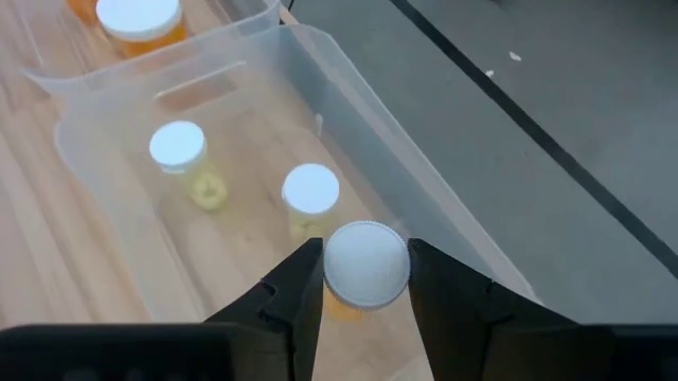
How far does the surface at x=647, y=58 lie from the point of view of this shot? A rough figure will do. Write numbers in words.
One hundred forty-three centimetres
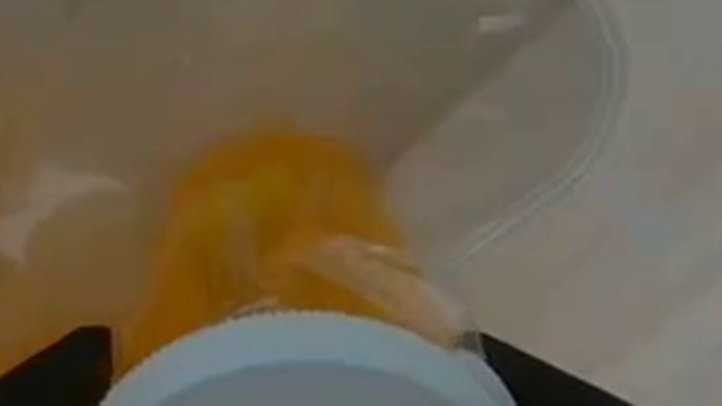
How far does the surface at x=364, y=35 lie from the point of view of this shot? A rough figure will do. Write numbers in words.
Thirteen centimetres
